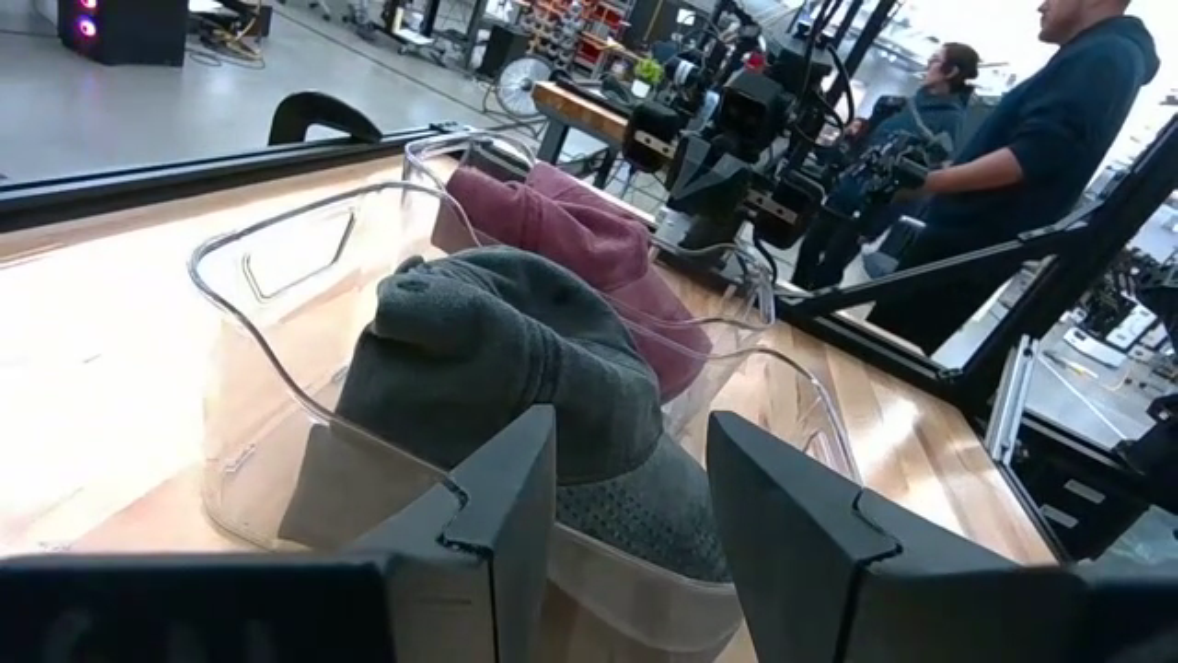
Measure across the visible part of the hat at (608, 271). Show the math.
Physical size ≈ 17.4 cm
Endpoints: (507, 182), (704, 357)
Size in the image = √((704 - 507)² + (357 - 182)²) = 264 px
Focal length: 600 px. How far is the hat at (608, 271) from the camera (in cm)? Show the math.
Distance from the camera = focal length × physical size / size in the image = 600 × 17.4 / 264 = 39.5 cm
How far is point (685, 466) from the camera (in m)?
0.280
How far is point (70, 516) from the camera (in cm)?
20.7
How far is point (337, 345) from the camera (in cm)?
33.7
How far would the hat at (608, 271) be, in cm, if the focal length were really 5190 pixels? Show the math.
Distance from the camera = focal length × physical size / size in the image = 5190 × 17.4 / 264 = 342.1 cm
